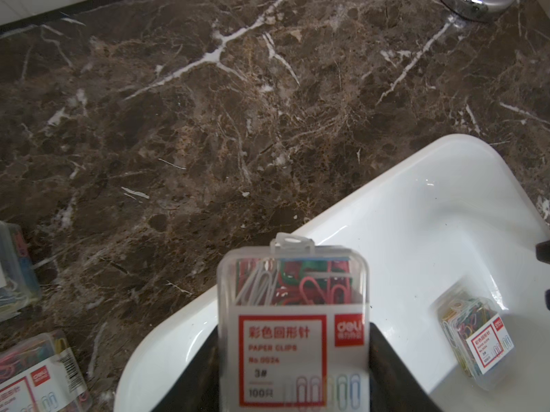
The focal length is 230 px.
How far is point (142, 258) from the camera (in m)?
0.21
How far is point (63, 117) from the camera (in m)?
0.22
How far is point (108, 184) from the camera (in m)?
0.22
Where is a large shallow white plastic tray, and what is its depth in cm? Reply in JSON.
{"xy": [444, 219], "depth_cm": 27.0}
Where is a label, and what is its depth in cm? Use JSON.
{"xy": [490, 342], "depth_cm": 22.7}
